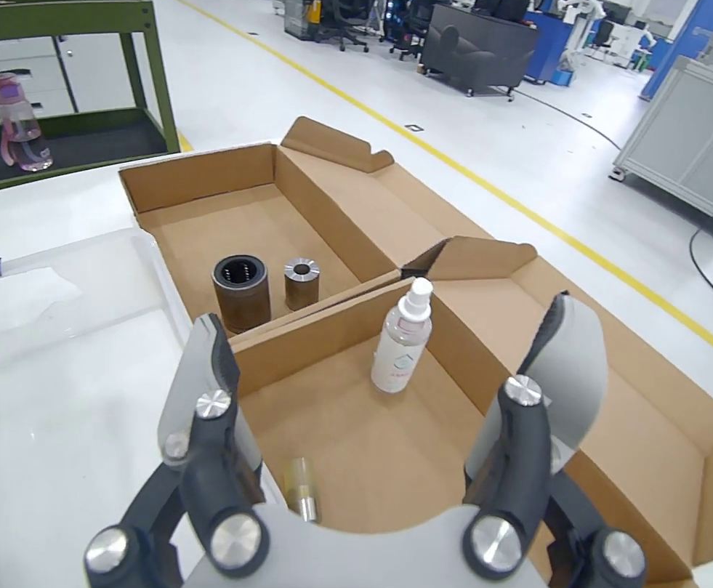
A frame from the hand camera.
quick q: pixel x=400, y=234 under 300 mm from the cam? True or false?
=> false
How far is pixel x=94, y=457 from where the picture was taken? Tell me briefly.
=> I'd estimate 292 mm.
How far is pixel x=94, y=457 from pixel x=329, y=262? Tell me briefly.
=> ~313 mm
